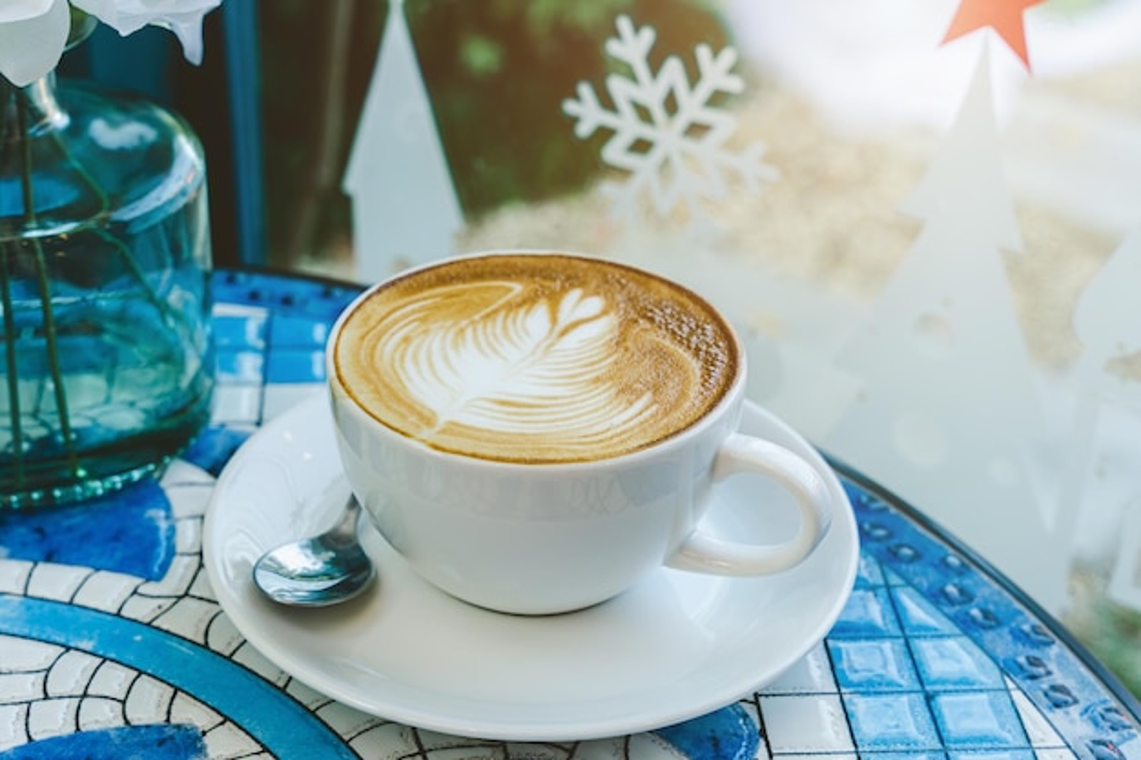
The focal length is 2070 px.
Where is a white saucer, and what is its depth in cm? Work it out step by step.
Pixel: (509, 653)
Opposite edges: (208, 571), (810, 647)
Apparent span = √((810 − 208)² + (647 − 571)²) = 607 px
Real span ≈ 14.6 cm
Distance from the camera = focal length × real span ÷ apparent span = 2070 × 14.6 ÷ 607 = 49.8 cm
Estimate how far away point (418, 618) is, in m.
0.505
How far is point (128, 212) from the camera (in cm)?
54.6
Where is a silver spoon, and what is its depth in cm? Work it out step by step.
Pixel: (318, 565)
Opposite edges: (261, 589), (359, 547)
Apparent span = √((359 − 261)² + (589 − 547)²) = 107 px
Real span ≈ 2.6 cm
Distance from the camera = focal length × real span ÷ apparent span = 2070 × 2.6 ÷ 107 = 50.3 cm
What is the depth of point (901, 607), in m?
0.543
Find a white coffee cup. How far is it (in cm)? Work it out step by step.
Pixel: (516, 423)
Opposite edges: (327, 365), (837, 507)
Apparent span = √((837 − 327)² + (507 − 365)²) = 529 px
Real span ≈ 12.6 cm
Distance from the camera = focal length × real span ÷ apparent span = 2070 × 12.6 ÷ 529 = 49.3 cm
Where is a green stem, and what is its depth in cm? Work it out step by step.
Pixel: (42, 285)
Opposite edges: (17, 95), (71, 471)
Apparent span = √((71 − 17)² + (471 − 95)²) = 380 px
Real span ≈ 10.1 cm
Distance from the camera = focal length × real span ÷ apparent span = 2070 × 10.1 ÷ 380 = 55.0 cm
